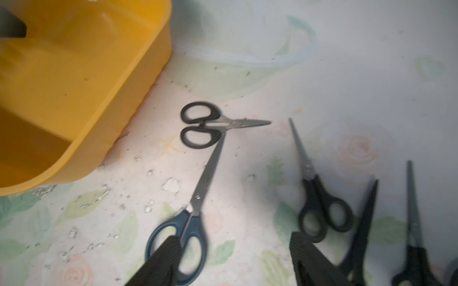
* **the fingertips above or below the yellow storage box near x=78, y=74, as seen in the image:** below
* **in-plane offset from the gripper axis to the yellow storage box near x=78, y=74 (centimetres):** left: 20.8, up: 7.3
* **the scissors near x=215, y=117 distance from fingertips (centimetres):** 15.0
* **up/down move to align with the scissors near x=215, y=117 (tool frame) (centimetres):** up: 2.4
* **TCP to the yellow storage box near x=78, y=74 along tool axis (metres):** 0.173
